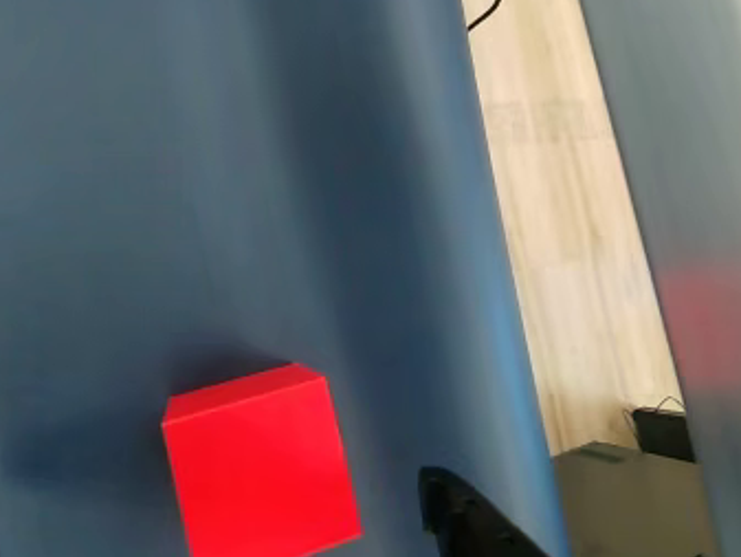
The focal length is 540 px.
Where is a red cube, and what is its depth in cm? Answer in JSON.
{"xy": [253, 441], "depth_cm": 12.3}
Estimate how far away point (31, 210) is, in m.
0.148
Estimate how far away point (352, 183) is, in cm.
17.1
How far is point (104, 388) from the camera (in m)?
0.150
